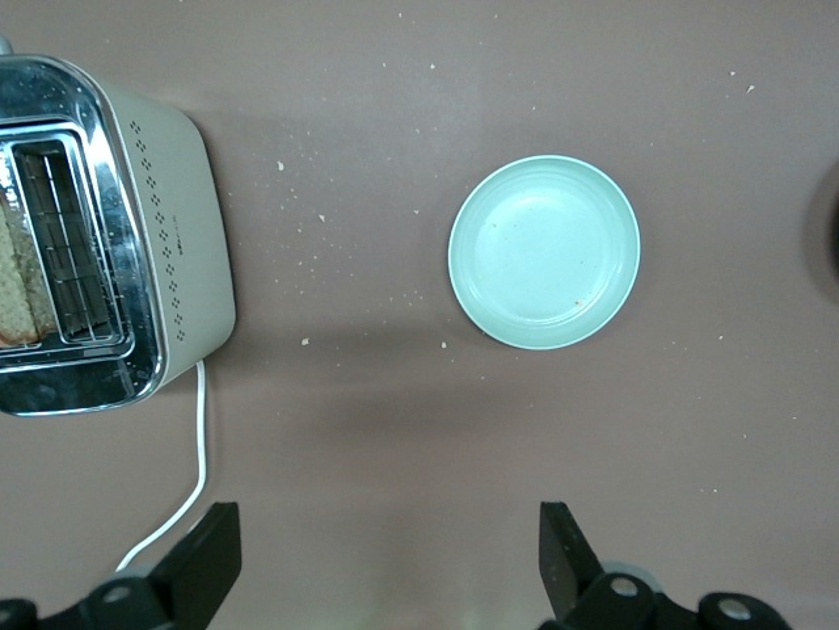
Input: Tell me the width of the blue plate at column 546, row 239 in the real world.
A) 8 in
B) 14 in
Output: A) 8 in
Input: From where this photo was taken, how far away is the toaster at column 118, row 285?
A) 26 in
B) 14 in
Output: B) 14 in
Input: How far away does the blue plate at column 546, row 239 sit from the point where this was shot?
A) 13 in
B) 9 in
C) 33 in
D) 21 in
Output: D) 21 in
